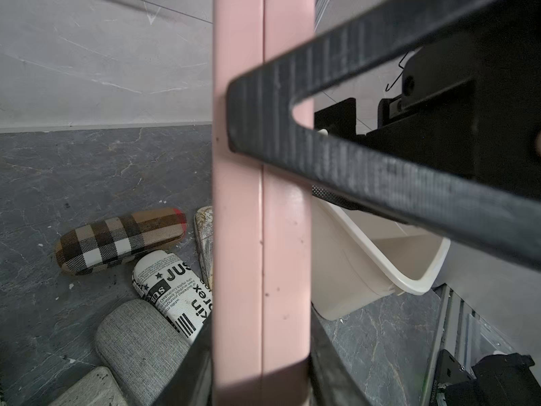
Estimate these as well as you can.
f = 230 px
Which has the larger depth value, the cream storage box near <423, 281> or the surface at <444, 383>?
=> The surface at <444, 383>
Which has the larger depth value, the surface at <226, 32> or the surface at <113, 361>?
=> The surface at <113, 361>
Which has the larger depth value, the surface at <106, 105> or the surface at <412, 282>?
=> The surface at <106, 105>
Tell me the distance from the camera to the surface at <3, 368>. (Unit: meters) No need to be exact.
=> ~0.21 meters
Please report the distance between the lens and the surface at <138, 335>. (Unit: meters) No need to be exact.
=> ~0.24 meters
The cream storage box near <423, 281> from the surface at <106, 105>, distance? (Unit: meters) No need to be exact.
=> ~0.62 meters
